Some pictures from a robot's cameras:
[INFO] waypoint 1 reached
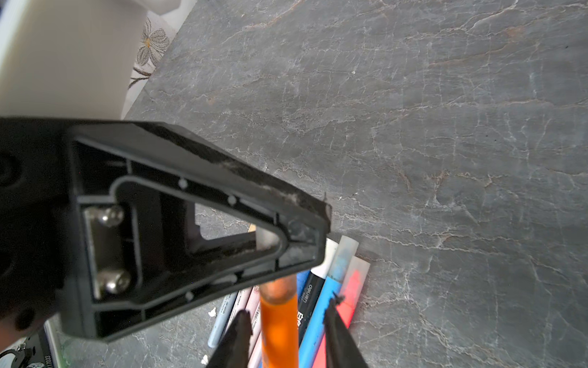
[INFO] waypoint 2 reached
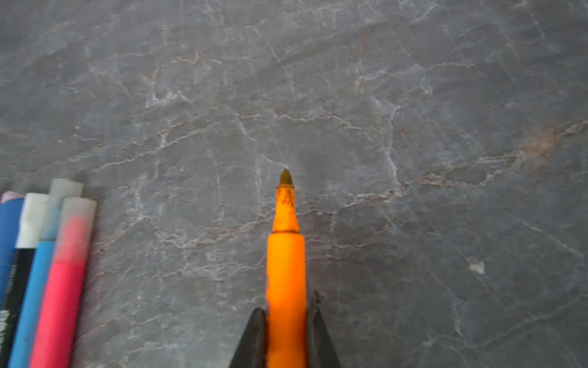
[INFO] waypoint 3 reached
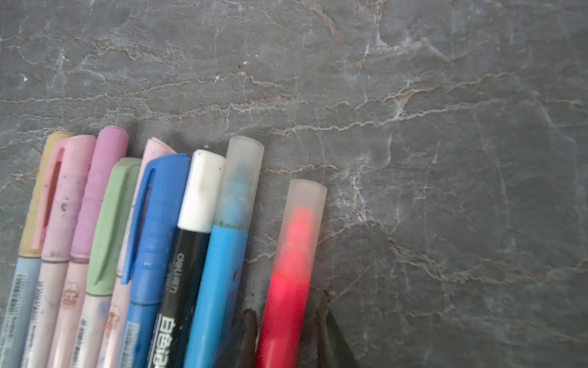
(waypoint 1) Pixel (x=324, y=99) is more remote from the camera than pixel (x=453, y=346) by 13.3 cm.
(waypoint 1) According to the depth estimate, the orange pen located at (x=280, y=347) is 9.0 cm from the camera.
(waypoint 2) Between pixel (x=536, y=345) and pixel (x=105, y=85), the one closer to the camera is pixel (x=536, y=345).
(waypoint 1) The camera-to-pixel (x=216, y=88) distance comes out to 42.3 cm.
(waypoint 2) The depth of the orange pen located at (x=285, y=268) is 8.5 cm.
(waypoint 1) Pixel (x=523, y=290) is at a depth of 16.7 cm.
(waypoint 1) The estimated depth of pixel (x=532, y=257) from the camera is 17.1 cm.
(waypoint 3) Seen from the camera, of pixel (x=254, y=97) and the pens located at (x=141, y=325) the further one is pixel (x=254, y=97).
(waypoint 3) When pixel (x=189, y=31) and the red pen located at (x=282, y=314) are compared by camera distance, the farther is pixel (x=189, y=31).
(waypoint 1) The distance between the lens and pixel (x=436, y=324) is 18.0 cm.
